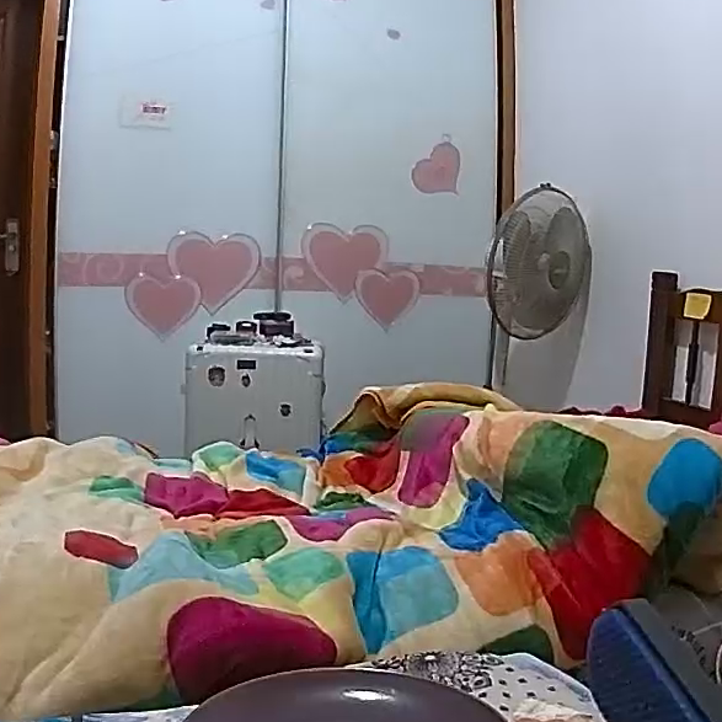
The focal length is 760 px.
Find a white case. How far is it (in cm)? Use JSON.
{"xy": [246, 389], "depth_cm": 194.2}
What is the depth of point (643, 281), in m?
1.842
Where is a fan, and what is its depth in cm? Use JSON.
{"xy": [539, 255], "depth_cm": 192.8}
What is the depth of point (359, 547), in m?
0.824
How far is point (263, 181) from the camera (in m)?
2.249
